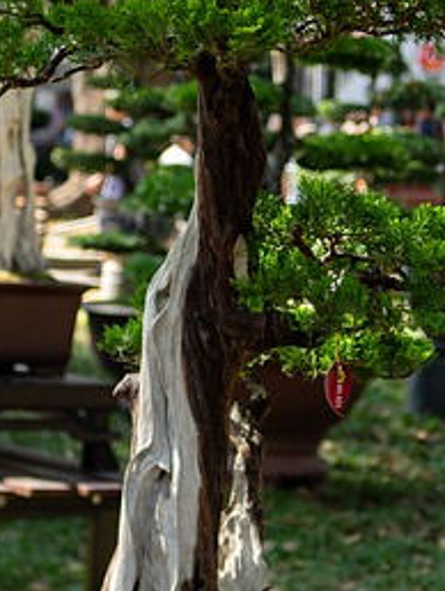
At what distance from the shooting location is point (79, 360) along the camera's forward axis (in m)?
11.7

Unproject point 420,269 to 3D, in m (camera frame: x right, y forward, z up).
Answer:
(0.28, 2.85, 0.04)

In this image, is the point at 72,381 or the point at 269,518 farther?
the point at 269,518

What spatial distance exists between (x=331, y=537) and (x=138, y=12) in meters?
5.13

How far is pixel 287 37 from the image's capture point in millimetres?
2784

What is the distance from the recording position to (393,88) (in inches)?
476

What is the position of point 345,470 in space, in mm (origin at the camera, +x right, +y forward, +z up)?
(541, 8951, -773)

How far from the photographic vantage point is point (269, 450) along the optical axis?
27.3 feet

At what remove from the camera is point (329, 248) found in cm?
297

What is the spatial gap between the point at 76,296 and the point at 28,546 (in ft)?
4.41

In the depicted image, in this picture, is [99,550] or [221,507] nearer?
[221,507]

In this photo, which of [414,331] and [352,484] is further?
[352,484]

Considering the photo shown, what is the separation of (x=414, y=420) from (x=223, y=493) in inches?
293

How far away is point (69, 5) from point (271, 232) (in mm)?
473

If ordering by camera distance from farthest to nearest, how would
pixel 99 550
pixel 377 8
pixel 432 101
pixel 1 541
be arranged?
pixel 432 101 > pixel 1 541 > pixel 99 550 > pixel 377 8

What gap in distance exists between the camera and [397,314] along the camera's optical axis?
2.90 metres

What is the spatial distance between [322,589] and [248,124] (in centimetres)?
394

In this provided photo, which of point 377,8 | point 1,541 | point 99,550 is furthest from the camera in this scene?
point 1,541

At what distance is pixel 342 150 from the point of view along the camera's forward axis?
8.93m

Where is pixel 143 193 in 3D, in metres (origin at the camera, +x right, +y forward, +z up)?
(-0.32, 8.28, 0.42)

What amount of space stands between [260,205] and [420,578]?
4144 millimetres

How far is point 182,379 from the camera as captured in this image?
2991 mm

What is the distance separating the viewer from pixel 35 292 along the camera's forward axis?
635 cm
